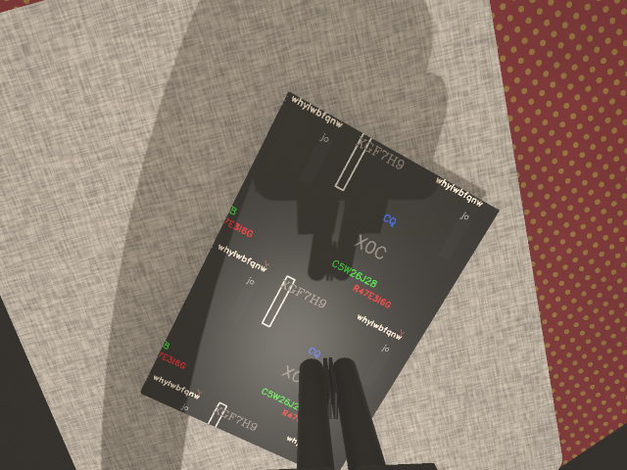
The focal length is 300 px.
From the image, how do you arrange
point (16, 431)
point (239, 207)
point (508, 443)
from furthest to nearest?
point (16, 431) → point (508, 443) → point (239, 207)

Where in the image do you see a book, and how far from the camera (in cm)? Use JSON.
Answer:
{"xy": [314, 278], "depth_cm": 20.0}

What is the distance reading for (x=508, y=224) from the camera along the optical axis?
219 mm

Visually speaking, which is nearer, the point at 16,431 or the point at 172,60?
the point at 172,60

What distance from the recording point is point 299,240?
196mm

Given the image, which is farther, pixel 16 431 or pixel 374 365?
pixel 16 431

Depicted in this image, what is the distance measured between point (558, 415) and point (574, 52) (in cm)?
27.1

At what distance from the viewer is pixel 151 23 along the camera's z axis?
0.642 feet

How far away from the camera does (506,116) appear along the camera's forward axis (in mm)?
208

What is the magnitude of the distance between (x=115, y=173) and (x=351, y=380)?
202 millimetres

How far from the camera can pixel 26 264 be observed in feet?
0.711

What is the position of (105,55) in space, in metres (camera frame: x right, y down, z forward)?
(-0.136, -0.117, 0.198)

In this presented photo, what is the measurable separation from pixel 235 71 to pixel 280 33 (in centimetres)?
3.8

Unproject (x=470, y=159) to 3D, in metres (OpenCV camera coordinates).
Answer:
(0.110, -0.053, 0.212)

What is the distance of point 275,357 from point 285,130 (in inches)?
5.92

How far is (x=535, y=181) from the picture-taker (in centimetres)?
21.5

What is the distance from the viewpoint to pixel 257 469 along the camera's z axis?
0.244m

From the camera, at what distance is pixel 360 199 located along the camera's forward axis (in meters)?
0.193
